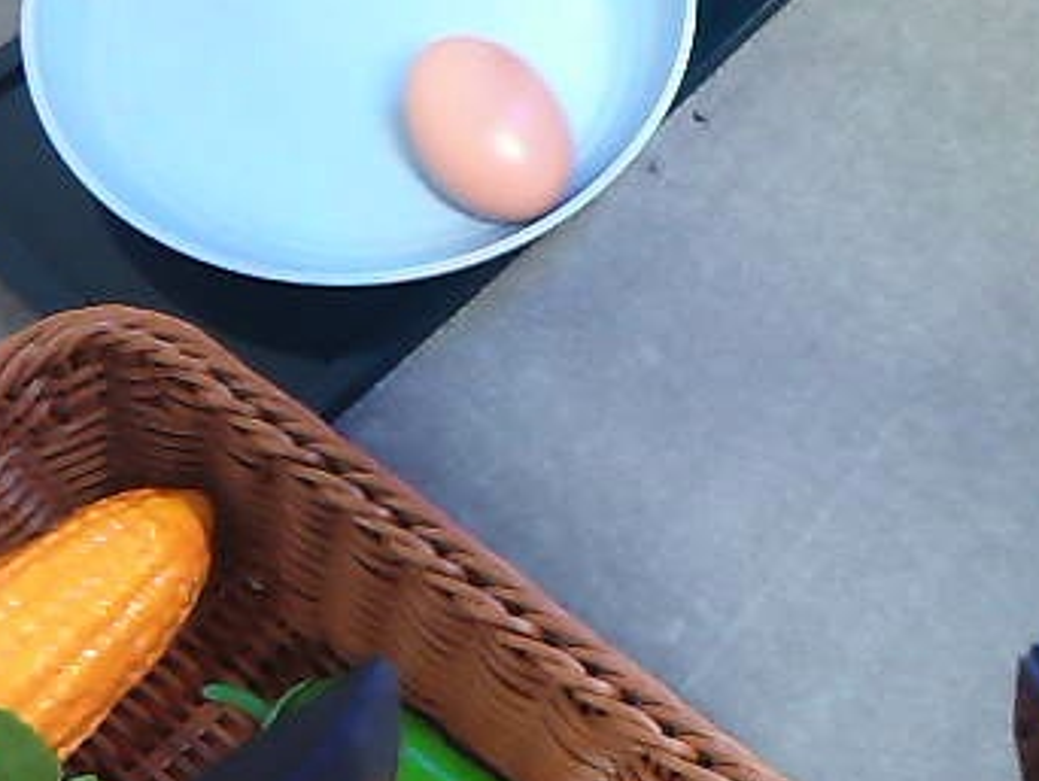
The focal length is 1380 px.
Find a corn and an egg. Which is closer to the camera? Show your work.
Corn: pixel (65, 618), depth ≈ 31.7 cm
Egg: pixel (490, 138), depth ≈ 40.5 cm
Comparison: 31.7 < 40.5
Answer: corn
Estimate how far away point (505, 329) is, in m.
0.41
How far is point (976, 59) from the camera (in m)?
0.47
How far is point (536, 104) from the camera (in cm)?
41.7
